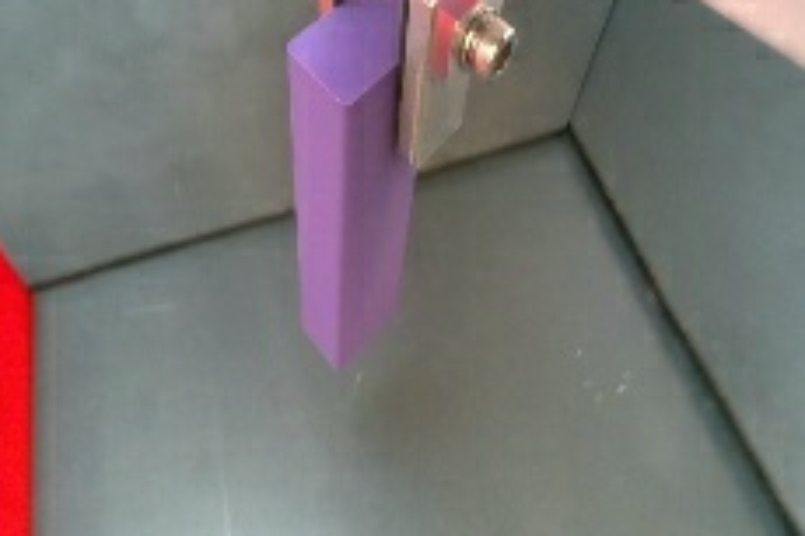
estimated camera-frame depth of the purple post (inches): 6
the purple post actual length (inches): 4
